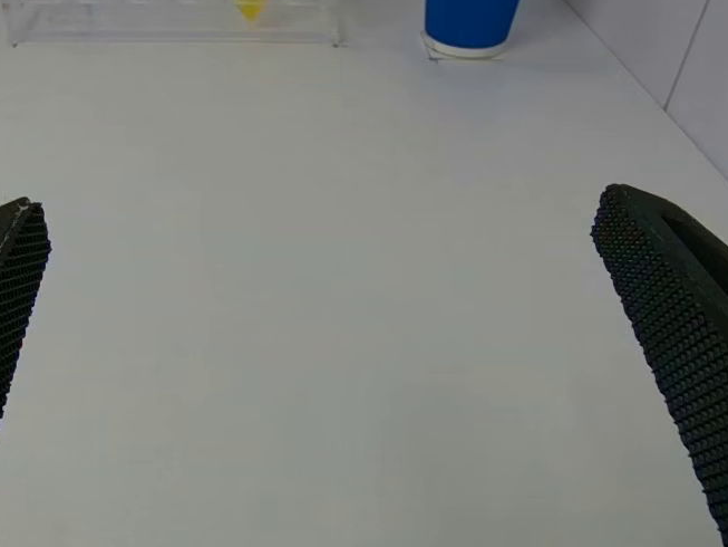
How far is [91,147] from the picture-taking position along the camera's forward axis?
38.7cm

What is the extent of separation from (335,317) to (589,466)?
10.9 centimetres

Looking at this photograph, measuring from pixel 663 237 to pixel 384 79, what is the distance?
1.267ft

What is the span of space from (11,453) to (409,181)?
236 millimetres

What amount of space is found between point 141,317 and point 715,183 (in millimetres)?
310

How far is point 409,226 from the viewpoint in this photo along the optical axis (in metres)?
0.359

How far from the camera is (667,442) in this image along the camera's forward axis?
0.275 m

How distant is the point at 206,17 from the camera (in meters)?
0.507

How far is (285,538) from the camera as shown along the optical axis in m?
0.228

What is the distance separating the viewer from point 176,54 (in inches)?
19.12

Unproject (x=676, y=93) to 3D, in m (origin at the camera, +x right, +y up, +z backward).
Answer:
(0.186, 0.110, -0.463)

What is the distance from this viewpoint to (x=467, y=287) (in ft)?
1.077

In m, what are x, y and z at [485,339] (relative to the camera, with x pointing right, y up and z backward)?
(0.048, -0.027, -0.305)

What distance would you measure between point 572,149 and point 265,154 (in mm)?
175

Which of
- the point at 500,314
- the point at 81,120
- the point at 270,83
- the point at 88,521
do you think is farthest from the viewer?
the point at 270,83

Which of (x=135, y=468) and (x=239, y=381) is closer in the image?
(x=135, y=468)

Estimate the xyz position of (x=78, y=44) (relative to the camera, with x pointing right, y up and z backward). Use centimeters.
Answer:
(-20.2, 16.3, -48.8)

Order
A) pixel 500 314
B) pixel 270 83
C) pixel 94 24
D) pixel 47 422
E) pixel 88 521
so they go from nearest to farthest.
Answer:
pixel 88 521 < pixel 47 422 < pixel 500 314 < pixel 270 83 < pixel 94 24

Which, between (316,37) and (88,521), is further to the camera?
(316,37)

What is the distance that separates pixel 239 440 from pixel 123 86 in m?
0.284

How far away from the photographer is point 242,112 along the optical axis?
0.432 metres

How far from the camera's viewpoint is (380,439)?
26.1cm

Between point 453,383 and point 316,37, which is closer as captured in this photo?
point 453,383
